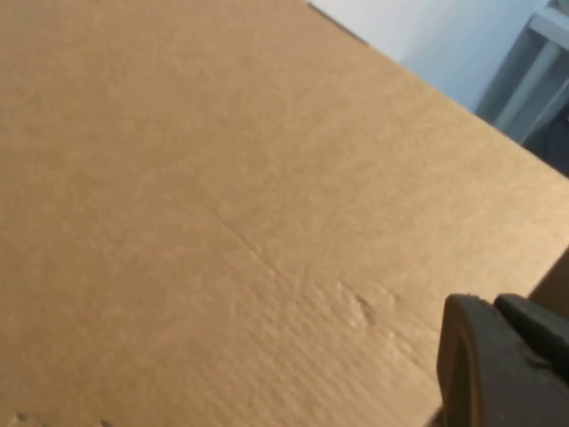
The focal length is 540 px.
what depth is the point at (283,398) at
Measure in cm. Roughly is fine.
Approx. 16 centimetres

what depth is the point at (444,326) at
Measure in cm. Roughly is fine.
Approx. 12 centimetres

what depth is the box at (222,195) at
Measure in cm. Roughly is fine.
Approx. 21 centimetres

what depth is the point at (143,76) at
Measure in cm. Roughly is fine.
Approx. 24 centimetres

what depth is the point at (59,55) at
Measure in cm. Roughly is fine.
Approx. 24 centimetres

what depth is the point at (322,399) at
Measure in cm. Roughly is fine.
Approx. 16 centimetres

